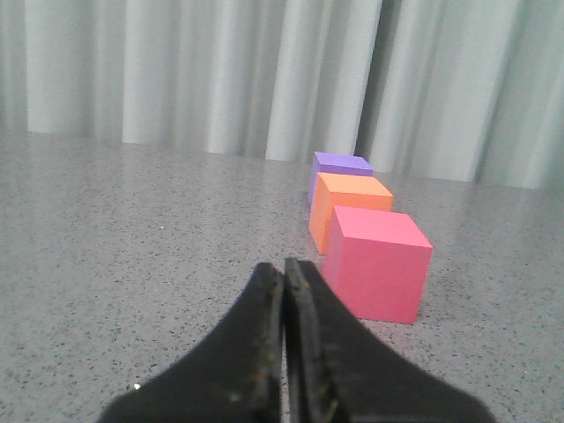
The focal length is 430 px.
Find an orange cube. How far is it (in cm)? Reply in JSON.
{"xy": [336, 189], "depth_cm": 37.6}
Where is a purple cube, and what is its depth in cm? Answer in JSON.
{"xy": [326, 162], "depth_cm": 48.3}
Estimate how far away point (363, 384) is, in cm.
6.4
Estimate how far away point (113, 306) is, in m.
0.280
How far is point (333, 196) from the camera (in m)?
0.373
